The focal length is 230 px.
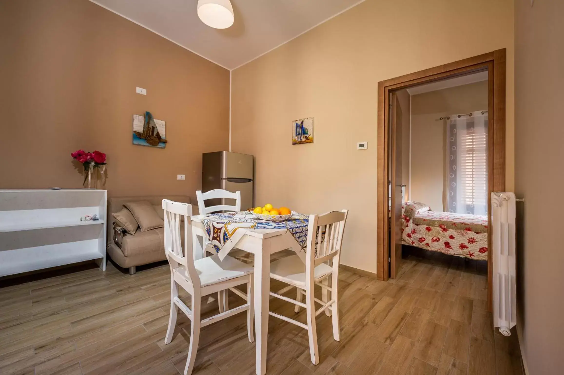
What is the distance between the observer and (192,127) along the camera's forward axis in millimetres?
3852

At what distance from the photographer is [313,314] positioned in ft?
4.48

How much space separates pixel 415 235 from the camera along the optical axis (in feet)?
10.5

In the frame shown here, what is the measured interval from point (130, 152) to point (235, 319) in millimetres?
2686

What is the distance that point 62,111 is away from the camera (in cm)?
268

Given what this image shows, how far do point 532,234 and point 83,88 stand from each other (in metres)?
4.26

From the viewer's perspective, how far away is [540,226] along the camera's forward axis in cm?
102

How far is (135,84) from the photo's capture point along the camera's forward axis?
324 cm

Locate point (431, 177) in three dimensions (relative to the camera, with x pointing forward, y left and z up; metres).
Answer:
(4.92, -3.14, 0.20)

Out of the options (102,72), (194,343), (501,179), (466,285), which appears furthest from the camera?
(102,72)

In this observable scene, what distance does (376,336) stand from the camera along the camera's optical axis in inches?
62.7

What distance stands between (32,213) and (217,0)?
9.54 feet

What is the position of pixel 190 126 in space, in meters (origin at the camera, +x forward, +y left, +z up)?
(3.83, 1.49, 1.00)

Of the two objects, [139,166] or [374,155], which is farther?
[139,166]

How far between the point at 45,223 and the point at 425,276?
13.6 ft

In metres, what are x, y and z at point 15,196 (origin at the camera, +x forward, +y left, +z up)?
(2.32, 2.63, -0.09)

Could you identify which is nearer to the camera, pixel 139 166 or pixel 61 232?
pixel 61 232

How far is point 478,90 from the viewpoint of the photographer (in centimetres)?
446

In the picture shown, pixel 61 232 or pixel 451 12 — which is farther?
pixel 61 232

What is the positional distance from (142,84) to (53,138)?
4.16ft

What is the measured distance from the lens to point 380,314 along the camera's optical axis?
1857 millimetres

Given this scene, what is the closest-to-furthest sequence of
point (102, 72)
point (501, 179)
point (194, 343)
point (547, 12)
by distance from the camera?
1. point (547, 12)
2. point (194, 343)
3. point (501, 179)
4. point (102, 72)

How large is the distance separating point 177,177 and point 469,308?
3850 mm
